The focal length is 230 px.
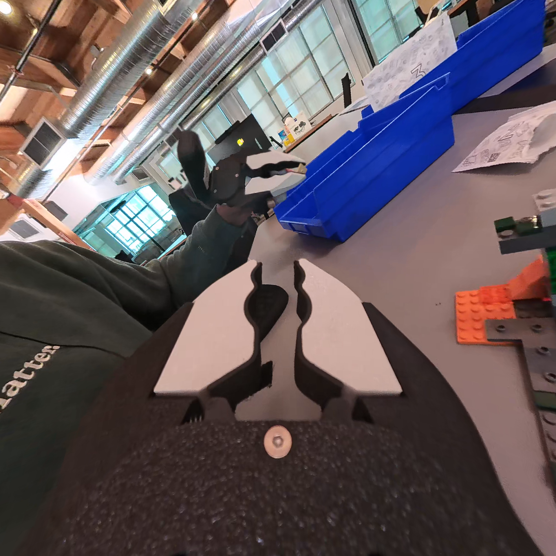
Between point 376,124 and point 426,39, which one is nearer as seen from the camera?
point 376,124

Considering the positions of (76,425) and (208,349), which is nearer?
(208,349)

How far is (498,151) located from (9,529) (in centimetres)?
55.9

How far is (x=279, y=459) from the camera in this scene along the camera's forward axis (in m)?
0.047

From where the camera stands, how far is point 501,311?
164 mm

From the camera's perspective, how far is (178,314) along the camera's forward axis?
0.291 ft

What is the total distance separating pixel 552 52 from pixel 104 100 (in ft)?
14.391

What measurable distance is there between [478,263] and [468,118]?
419 mm

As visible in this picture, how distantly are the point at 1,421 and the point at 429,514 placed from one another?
0.284 m

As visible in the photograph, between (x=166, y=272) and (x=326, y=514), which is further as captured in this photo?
(x=166, y=272)

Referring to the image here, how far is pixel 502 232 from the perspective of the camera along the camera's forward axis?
128 millimetres

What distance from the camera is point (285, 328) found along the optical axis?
30.5 centimetres

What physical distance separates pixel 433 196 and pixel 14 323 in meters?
0.506

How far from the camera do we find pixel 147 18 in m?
2.592

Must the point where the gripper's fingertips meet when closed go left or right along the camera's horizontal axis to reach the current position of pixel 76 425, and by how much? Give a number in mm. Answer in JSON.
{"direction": "left", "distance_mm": 180}

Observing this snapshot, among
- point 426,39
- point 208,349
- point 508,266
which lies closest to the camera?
point 208,349

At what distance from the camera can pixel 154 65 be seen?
12.792 feet

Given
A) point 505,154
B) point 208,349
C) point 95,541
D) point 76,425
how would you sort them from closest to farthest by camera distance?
point 95,541, point 208,349, point 76,425, point 505,154

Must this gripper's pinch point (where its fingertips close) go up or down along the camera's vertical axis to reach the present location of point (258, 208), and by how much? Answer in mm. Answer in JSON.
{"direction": "up", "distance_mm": 105}

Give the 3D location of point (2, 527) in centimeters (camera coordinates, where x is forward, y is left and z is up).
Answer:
(15.3, 18.1, -16.3)

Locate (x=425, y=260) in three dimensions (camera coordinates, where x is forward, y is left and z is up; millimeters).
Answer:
(245, -155, 18)

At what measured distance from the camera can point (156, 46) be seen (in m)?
2.926

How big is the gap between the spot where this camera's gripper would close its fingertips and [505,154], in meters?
0.323

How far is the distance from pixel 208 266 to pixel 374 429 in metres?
0.446

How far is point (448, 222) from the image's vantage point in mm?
266

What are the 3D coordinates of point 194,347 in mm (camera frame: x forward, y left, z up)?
(75, 27, -22)

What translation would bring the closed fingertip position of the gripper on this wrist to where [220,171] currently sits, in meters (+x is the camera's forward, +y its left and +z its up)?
(0.227, 0.092, 0.160)
